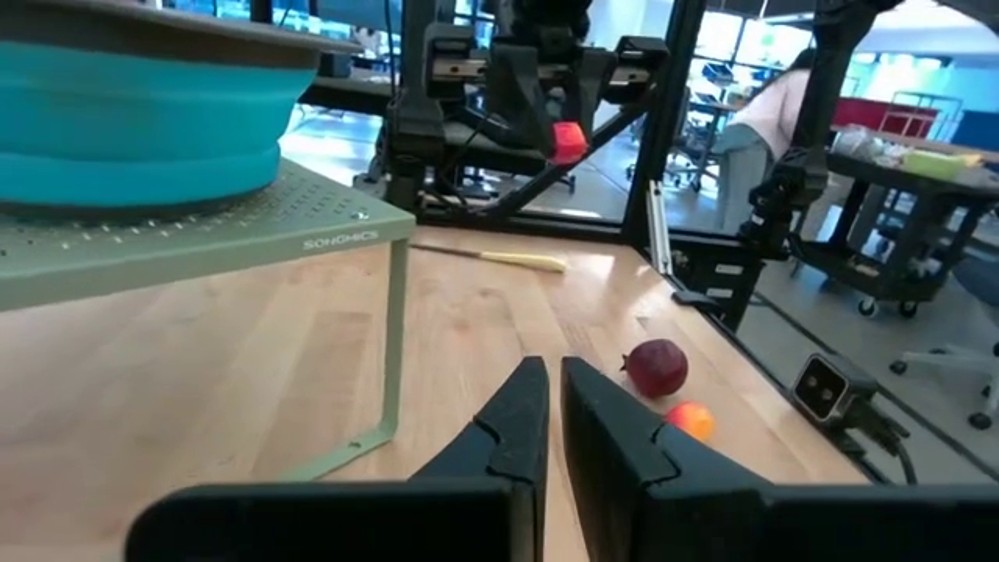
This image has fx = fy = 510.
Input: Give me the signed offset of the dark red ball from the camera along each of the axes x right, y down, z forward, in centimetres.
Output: (12.2, 6.5, 41.0)
